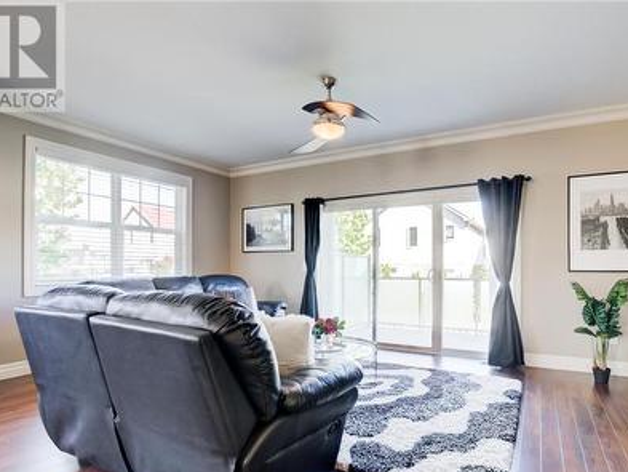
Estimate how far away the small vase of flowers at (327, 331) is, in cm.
323.9
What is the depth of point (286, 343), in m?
1.856
